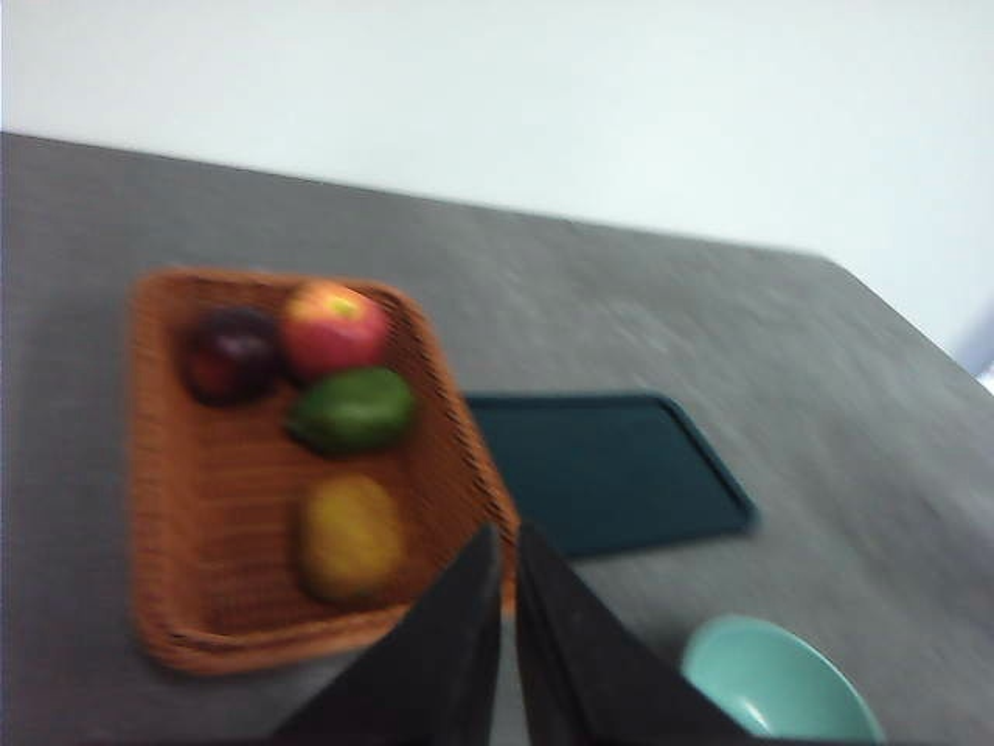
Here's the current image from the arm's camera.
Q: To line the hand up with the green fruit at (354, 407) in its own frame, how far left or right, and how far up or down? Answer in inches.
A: 3.8 in left / 4.1 in down
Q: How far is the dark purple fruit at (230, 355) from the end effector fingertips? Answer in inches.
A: 14.2 in
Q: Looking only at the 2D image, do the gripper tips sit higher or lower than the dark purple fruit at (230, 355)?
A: lower
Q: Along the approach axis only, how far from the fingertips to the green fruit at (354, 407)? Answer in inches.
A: 11.9 in
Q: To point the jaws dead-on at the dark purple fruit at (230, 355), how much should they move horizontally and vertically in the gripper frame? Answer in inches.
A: 6.8 in left / 2.8 in down
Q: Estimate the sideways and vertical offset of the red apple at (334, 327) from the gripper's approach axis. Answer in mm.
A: 116 mm left / 63 mm down
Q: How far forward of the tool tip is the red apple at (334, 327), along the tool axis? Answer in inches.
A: 13.5 in
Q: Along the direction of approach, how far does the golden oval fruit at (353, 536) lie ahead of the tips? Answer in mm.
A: 211 mm
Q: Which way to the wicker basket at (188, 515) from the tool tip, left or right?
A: left
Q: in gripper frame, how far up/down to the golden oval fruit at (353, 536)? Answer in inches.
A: 5.4 in down
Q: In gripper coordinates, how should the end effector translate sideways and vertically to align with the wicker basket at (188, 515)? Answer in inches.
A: 6.9 in left / 5.4 in down
